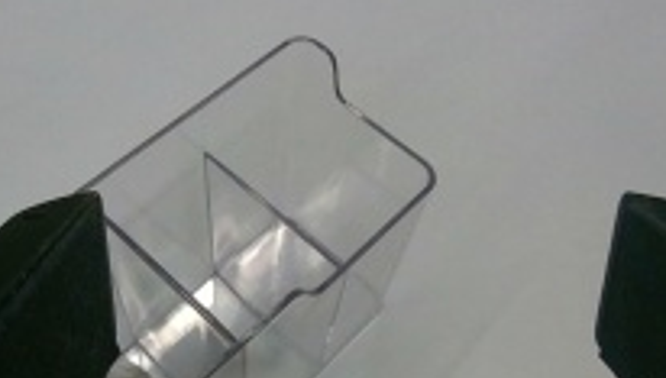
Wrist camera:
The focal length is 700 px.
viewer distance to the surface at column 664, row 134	13.9 in
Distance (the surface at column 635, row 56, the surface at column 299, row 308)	11.0 in
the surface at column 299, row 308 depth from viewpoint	7.2 in
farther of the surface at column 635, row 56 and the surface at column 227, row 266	the surface at column 635, row 56
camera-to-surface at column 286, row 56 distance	8.6 in
